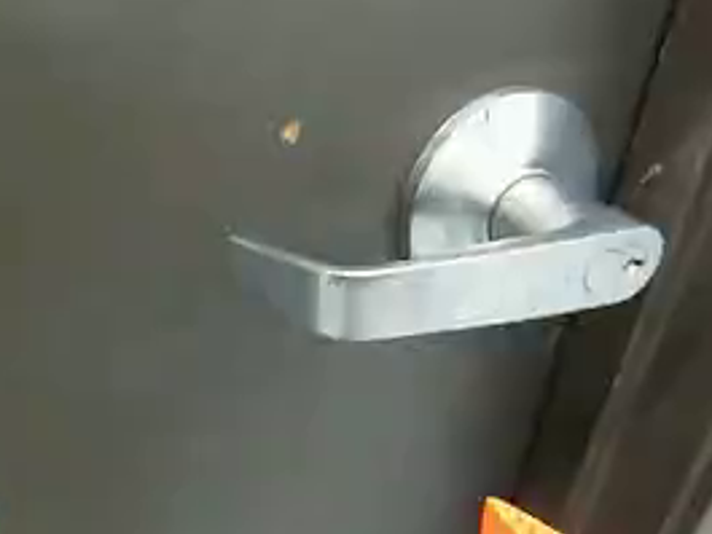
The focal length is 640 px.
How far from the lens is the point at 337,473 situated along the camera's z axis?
32.3cm

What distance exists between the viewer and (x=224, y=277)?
9.99 inches

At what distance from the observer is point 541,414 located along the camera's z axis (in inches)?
14.72

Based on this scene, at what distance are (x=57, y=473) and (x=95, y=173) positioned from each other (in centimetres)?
13.1

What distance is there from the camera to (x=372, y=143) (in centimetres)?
26.3

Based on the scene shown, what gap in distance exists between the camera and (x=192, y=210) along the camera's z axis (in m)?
0.238

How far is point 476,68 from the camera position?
27.2 centimetres

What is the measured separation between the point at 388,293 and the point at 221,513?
167 mm

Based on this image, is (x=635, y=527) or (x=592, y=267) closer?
(x=592, y=267)

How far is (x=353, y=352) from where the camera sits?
297 mm

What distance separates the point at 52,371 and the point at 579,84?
9.50 inches

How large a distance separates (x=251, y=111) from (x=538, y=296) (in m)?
0.116

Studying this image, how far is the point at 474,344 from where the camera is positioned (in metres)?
0.331

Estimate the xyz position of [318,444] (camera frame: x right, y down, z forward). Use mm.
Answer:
(-19, 88, 310)

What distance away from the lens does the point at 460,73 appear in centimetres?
26.9

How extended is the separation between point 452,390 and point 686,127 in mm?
146

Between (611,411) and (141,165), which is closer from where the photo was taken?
(141,165)

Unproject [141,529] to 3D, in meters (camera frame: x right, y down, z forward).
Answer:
(-0.102, 0.126, 0.280)

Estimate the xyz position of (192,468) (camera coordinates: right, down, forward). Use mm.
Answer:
(-76, 93, 280)

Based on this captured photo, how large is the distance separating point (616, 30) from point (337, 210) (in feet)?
0.425
